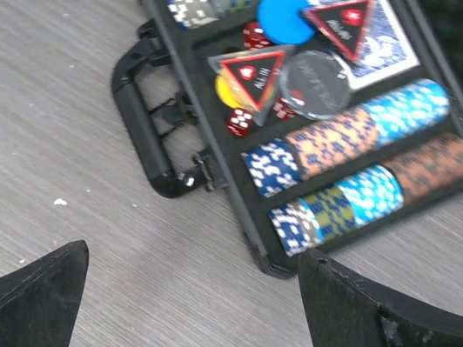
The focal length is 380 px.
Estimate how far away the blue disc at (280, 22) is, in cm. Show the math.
Real size ~ 4.1 cm
Edge pixels: (259, 22), (307, 22)
Apparent size = 307 - 259 = 48 px
Depth = focal length * real size / apparent size = 380 * 4.1 / 48 = 32.5 cm
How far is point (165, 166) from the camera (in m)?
0.332
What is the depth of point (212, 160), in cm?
30.9
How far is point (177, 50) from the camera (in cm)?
31.4
